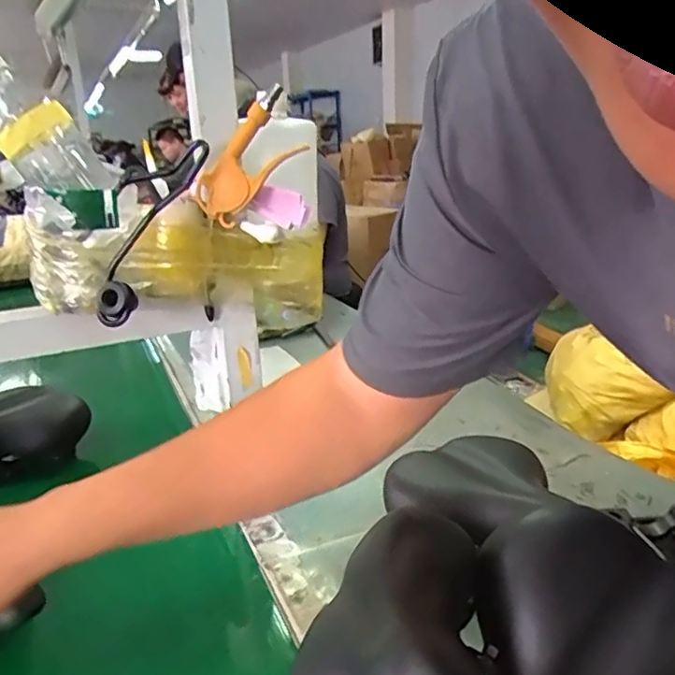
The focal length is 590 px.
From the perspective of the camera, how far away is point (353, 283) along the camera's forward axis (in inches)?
84.58

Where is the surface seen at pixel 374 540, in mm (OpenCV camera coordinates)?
(31, 169, 493)

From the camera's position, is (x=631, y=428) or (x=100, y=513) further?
(x=631, y=428)

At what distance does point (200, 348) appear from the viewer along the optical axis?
2.262 feet

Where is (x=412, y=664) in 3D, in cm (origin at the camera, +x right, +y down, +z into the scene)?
(4.0, 17.4, 31.6)

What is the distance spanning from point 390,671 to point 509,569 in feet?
0.521

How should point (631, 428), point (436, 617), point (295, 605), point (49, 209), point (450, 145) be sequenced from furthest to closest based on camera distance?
point (631, 428) → point (295, 605) → point (49, 209) → point (436, 617) → point (450, 145)

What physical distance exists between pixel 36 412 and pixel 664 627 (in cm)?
82.3

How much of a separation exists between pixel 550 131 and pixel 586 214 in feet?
0.138

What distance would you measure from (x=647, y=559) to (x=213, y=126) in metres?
0.527

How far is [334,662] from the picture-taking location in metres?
0.413

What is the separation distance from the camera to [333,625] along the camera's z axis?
0.462 meters

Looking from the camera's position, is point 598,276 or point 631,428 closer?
point 598,276

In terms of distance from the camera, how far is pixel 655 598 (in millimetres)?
438

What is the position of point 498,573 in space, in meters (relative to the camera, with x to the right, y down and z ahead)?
(0.123, 0.180, 0.454)

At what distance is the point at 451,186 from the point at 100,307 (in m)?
0.351

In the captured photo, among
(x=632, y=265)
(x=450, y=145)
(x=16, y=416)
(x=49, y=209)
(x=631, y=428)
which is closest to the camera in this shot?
(x=632, y=265)

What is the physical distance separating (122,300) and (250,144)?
0.628 feet

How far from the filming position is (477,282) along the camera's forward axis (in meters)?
0.357

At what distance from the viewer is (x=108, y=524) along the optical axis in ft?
1.299

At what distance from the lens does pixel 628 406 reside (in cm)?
147.8

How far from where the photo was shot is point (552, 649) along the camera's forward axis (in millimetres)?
417

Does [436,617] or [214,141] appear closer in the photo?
[436,617]
